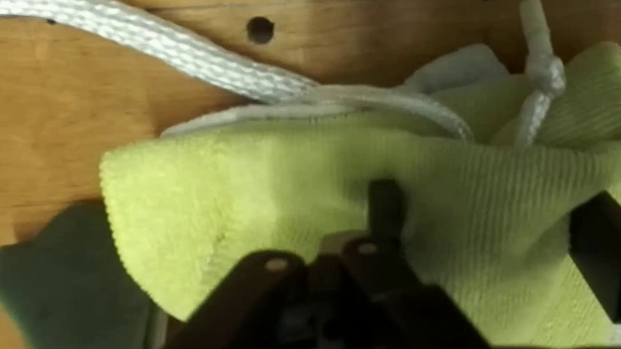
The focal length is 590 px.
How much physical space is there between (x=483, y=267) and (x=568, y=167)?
1.41 inches

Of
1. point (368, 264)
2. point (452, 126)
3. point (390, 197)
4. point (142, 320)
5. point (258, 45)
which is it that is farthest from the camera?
point (142, 320)

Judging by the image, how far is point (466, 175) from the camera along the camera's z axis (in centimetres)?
15.8

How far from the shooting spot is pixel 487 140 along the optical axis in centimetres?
18.6

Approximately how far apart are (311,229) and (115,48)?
0.097m

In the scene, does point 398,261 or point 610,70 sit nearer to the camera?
point 398,261

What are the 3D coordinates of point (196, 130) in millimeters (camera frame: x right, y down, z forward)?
(-40, -16, 213)

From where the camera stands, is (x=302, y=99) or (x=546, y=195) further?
(x=302, y=99)

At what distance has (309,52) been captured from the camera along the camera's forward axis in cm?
20.5

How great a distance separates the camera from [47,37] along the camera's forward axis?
0.710 feet

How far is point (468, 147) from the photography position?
160 millimetres

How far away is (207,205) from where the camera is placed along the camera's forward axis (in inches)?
7.61

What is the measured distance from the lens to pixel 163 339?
23.3 centimetres

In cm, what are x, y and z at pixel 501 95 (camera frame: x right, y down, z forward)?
(6.2, -2.5, 18.6)

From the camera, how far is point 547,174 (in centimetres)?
15.2

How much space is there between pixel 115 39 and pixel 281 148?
2.97 inches

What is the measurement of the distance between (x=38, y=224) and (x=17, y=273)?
30mm

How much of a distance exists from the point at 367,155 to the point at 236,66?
6.4 cm

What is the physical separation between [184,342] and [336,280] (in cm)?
3.5

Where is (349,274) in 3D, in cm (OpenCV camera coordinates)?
(0.8, 2.0, 11.8)

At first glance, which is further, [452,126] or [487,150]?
[452,126]

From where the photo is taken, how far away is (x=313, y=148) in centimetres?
17.7

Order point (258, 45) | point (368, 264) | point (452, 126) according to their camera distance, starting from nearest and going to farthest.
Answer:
1. point (368, 264)
2. point (452, 126)
3. point (258, 45)
